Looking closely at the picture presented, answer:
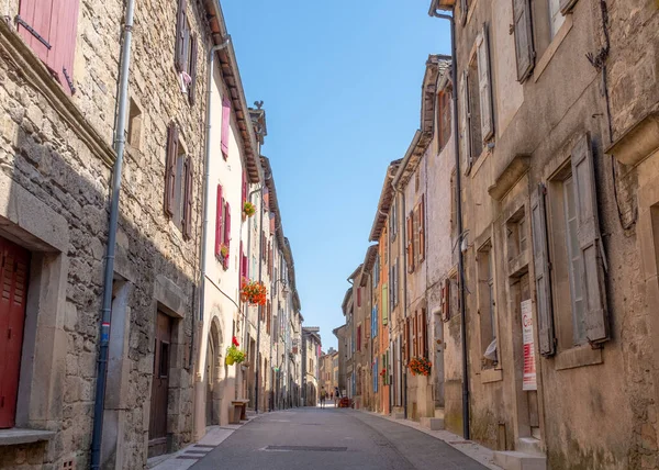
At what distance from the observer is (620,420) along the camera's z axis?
5.54 meters

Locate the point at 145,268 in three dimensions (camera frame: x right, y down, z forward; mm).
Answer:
(-2167, 394, 8609)

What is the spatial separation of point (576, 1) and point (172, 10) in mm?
5756

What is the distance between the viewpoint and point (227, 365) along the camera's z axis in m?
15.3

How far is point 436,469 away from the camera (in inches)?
317

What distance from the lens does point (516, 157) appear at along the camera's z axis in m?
8.08

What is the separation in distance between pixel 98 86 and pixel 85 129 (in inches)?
29.0

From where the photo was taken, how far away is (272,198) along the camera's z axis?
27.9 meters

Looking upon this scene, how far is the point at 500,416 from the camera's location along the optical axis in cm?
948

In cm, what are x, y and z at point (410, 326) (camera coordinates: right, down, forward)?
(214, 243, 1941)

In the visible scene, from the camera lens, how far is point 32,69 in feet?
16.7

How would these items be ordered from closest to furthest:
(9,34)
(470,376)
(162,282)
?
(9,34) < (162,282) < (470,376)

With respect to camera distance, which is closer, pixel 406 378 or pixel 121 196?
pixel 121 196

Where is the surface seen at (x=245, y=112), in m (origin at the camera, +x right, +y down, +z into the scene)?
(-1.96, -2.86, 17.06)

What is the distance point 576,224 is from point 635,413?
2136mm

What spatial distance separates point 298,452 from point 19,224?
5.70 metres

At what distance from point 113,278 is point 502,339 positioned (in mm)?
4846

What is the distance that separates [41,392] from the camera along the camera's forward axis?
5.66 m

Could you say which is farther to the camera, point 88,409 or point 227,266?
point 227,266

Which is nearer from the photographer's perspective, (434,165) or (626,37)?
(626,37)

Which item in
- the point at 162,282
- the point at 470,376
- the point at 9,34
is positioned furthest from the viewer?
the point at 470,376

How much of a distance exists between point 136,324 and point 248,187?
12.6 metres

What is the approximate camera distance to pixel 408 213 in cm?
2000
